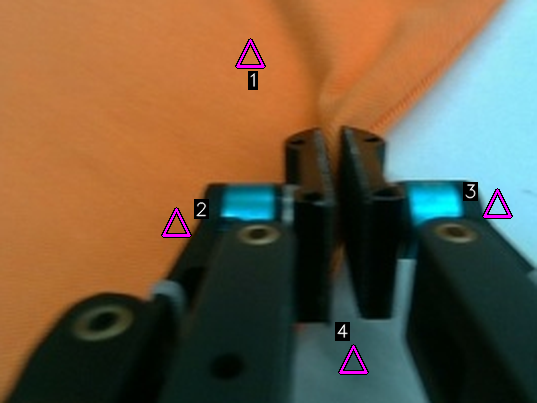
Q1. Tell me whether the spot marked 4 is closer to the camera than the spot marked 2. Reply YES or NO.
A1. YES

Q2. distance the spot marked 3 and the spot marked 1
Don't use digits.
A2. Four inches

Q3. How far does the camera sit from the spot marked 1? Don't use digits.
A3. Six inches

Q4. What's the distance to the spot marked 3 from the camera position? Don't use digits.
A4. Four inches

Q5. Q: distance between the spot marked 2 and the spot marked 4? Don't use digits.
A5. Two inches

